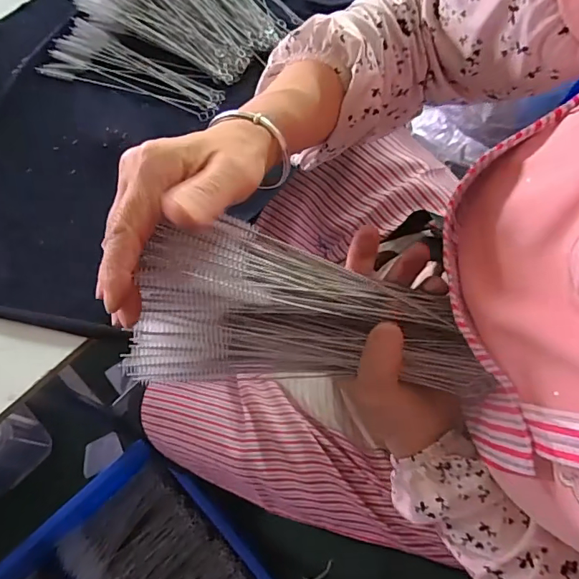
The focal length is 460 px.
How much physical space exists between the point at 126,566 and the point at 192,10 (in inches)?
34.31

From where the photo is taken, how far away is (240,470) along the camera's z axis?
0.510 meters

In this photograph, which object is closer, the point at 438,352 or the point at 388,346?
the point at 388,346

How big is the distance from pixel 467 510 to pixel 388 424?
0.066 metres

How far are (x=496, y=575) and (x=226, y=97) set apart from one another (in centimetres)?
50.3

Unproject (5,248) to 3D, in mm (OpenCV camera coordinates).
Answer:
(-291, -42, 424)

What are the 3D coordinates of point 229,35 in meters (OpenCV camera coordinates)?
(-0.077, -0.306, 0.543)

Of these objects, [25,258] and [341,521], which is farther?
[341,521]

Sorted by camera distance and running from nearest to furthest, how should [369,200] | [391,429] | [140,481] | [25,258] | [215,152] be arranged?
[215,152] → [391,429] → [25,258] → [369,200] → [140,481]

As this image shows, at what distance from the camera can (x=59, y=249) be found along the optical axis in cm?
43.3

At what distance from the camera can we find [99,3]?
52.7 cm

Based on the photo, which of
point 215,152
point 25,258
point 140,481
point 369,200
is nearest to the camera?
point 215,152

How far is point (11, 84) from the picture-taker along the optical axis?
0.509 metres

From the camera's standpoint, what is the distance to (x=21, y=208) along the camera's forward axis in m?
0.443

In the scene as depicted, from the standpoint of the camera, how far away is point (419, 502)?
32.0 cm

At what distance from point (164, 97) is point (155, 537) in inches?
28.79

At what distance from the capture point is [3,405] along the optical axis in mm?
368

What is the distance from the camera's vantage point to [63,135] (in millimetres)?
486

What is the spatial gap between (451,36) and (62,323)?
38.2cm

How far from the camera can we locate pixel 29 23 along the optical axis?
554 millimetres

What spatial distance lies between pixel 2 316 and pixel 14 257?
6.3cm

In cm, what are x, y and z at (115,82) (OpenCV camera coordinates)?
(-21.4, -25.2, 52.5)

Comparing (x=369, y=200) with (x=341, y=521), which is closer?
(x=341, y=521)
